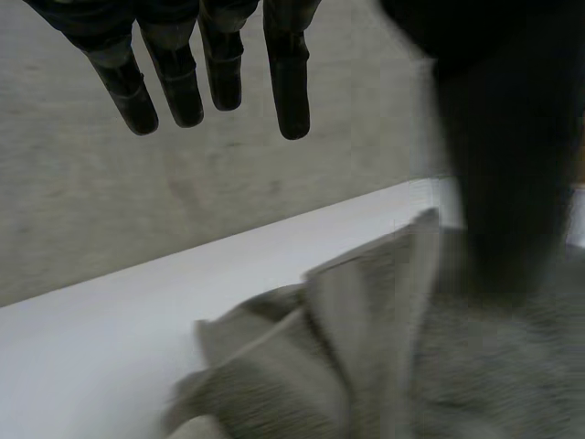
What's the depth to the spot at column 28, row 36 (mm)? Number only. 487
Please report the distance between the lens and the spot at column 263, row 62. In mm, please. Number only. 677
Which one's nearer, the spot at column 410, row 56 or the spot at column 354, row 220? spot at column 354, row 220
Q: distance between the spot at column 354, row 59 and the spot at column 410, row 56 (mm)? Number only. 192
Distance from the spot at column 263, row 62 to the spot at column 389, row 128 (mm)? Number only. 367
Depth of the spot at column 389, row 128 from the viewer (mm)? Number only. 885
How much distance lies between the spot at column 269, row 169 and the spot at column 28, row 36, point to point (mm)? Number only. 416
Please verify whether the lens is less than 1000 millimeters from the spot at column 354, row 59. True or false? true
